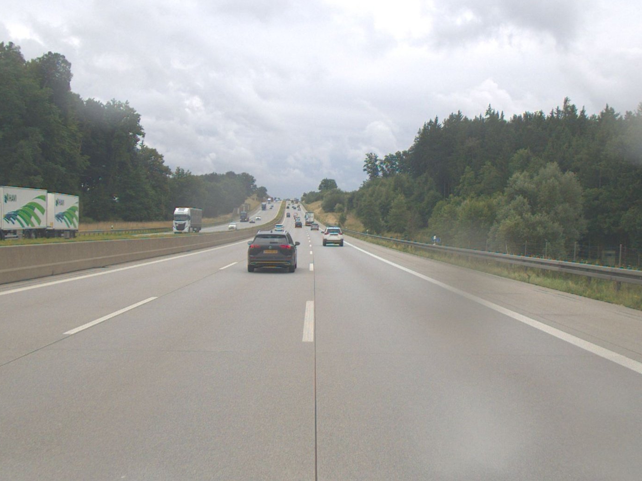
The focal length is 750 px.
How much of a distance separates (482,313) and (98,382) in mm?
8648

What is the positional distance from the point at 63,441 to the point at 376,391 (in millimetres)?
3026

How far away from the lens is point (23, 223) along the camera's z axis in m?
52.6

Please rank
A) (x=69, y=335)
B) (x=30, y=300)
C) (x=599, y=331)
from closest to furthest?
(x=69, y=335) < (x=599, y=331) < (x=30, y=300)

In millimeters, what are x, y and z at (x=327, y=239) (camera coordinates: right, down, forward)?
(620, -71, 66054)

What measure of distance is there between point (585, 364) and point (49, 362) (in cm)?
622

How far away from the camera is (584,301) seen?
55.7ft

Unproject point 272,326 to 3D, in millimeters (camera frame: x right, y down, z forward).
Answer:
(-775, 1313, 12101)

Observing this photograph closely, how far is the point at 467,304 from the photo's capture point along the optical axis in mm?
16128

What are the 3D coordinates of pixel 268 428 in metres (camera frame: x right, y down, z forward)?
(-0.41, 1.39, 5.84)

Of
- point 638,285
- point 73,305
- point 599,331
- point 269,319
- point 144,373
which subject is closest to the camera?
point 144,373

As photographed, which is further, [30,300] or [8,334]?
[30,300]

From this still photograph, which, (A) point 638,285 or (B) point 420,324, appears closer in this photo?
(B) point 420,324

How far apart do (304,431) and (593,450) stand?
211 centimetres

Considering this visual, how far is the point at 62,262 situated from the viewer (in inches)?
1000

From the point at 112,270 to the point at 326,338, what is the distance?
17.6 metres

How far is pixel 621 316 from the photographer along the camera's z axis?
14.0 meters

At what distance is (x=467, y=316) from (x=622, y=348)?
410 cm

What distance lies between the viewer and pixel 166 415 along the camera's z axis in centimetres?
630

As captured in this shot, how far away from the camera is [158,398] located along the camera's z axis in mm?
6828

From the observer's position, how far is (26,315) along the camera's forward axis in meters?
13.2

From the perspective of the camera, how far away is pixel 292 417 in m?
6.20

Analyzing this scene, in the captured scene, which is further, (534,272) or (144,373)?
(534,272)
